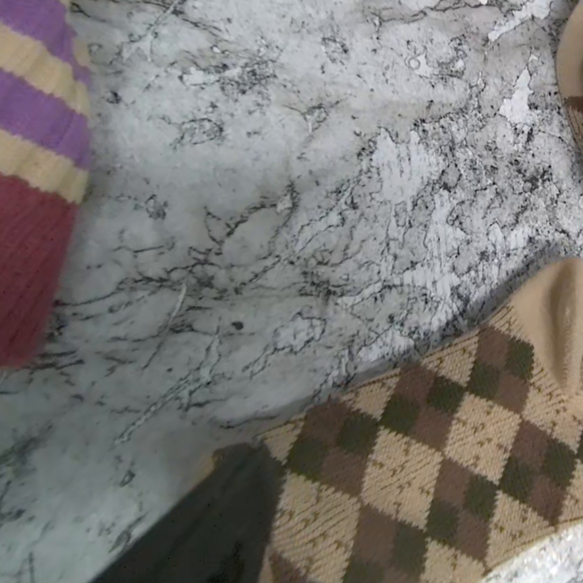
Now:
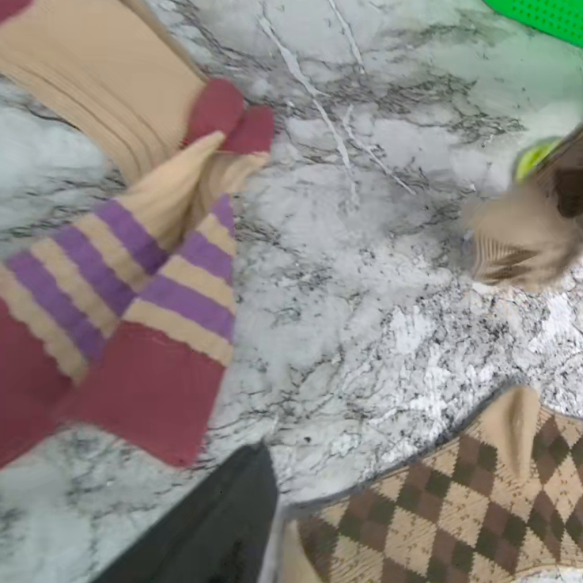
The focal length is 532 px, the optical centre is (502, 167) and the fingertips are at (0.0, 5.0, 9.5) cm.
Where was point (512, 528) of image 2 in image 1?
[555, 460]
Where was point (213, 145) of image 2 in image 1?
out of view
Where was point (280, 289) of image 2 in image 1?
[188, 88]
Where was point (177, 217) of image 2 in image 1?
out of view
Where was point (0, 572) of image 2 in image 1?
out of view
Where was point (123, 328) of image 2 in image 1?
out of view
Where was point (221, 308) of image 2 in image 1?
[43, 96]
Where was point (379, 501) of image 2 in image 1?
[354, 420]
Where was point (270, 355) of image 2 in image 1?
[172, 191]
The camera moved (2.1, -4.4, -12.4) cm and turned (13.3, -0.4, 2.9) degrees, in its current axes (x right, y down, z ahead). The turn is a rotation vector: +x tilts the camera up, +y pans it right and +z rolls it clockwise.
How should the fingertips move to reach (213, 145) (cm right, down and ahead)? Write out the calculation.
Match in image 1: out of view, so can't triangulate
Estimated depth: about 28.0 cm
Right of the camera = (x - centre x) * depth / focal length = (213 - 502) * 28.0 / 532 = -15.2 cm
Down from the camera = (y - centre y) * depth / focal length = (145 - 167) * 28.0 / 532 = -1.2 cm
Offset = (right, down, depth) - fingertips = (-15.2, -1.2, 28.0) - (0.0, 5.0, 9.5) = (-15.2, -6.2, 18.5) cm
Between the fingers? no
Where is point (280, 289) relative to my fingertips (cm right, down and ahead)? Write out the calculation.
Match in image 1: (188, 88)
Lens distortion: small
Corrected for the turn = (188, 88) rotated by (-13.3, 0.4, -2.9) degrees = (194, 228)
Shift in x = 194 - 280 = -86 px
Pixels from centre = 194 - 502 = -308 px
Depth = (focal length * move right - pixels from centre * move ahead) / shift = (532 * 2.1 - (-308) * (-12.4)) / (-86) = (1117.2 - 3819.2) / (-86) = -2702 / (-86) = 31.4 cm
Right of the camera: about -13.2 cm
Down from the camera: about 6.8 cm
Offset = (right, down, depth) - fingertips = (-13.2, 6.8, 31.4) - (0.0, 5.0, 9.5) = (-13.2, 1.8, 21.9) cm
Between the fingers? no
